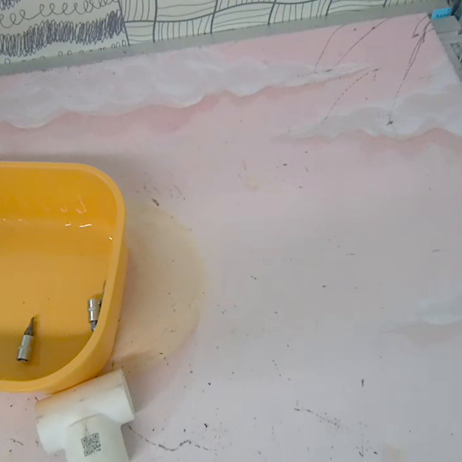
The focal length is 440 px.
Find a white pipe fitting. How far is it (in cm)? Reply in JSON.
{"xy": [81, 417], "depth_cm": 28.1}
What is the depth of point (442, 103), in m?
0.416
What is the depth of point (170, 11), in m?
0.486
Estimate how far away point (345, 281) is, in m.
0.345
